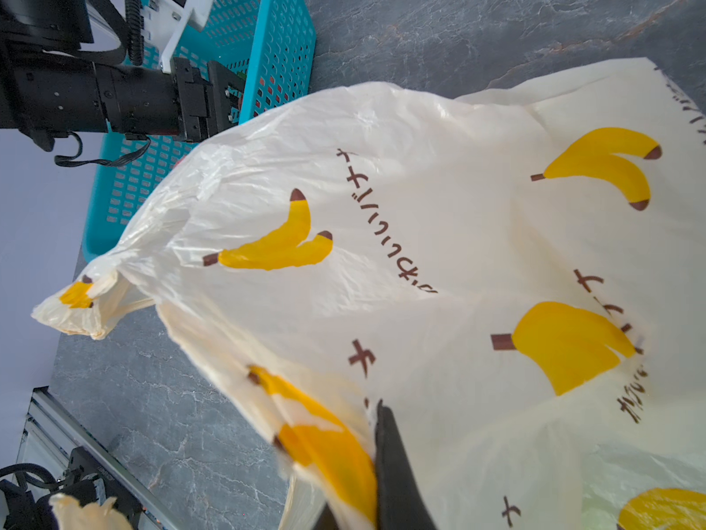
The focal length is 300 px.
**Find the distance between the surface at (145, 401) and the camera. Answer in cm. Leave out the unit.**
47.0

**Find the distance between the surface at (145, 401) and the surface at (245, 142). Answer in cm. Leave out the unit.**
47.6

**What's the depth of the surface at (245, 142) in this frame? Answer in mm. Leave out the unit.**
149

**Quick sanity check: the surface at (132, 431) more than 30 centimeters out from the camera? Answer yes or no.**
Yes

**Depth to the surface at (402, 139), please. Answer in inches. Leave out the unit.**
6.4

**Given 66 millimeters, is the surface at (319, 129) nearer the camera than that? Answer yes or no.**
No

